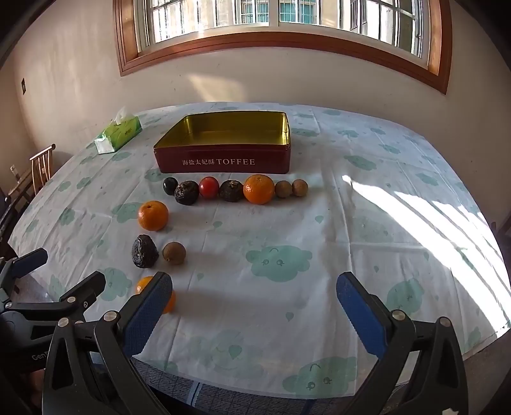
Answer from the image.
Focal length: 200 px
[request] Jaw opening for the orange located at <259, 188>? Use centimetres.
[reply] 4.0 cm
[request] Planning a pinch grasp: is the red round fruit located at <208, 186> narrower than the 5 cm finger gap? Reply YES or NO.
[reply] YES
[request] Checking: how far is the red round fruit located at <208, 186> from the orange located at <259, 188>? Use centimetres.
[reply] 6.9 cm
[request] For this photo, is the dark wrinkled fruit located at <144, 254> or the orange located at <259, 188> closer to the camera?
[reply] The dark wrinkled fruit
